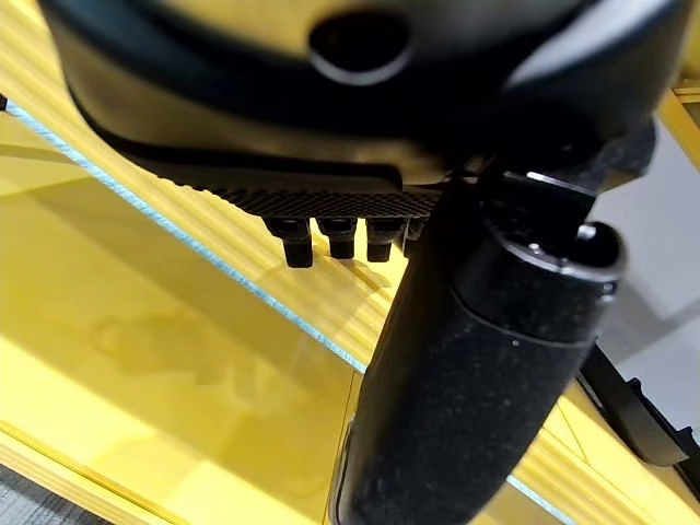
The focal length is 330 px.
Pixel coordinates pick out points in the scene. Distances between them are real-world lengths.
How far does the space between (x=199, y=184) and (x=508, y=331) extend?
0.233 ft

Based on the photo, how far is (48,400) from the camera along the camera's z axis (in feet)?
1.262

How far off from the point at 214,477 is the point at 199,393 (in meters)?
0.120

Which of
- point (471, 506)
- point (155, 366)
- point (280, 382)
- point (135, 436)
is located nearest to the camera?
point (471, 506)

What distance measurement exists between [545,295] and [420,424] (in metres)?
0.042

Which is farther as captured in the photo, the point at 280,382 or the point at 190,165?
the point at 280,382

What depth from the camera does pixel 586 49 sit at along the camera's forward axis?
4.3 cm

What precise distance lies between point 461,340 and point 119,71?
0.073 meters

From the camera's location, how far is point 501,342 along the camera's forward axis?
0.066 metres

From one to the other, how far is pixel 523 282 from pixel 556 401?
3.3cm

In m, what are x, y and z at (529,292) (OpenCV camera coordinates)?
(0.030, 0.002, 0.061)

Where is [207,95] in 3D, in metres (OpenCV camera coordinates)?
(-0.023, -0.027, 0.049)

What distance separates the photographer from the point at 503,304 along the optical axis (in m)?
0.063

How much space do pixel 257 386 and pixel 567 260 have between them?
59.2 centimetres

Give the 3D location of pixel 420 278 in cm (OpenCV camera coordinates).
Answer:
(1.3, 0.0, 7.4)

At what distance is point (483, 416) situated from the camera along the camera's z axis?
0.244 ft

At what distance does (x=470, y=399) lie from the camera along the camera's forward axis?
0.240 feet

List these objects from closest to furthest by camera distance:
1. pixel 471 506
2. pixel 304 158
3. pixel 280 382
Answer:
pixel 304 158 → pixel 471 506 → pixel 280 382

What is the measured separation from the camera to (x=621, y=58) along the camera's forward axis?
0.143 feet

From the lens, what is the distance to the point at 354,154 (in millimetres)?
59

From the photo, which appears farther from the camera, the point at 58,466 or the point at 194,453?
the point at 194,453

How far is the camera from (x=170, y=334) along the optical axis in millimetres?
535

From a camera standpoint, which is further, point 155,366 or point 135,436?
point 155,366
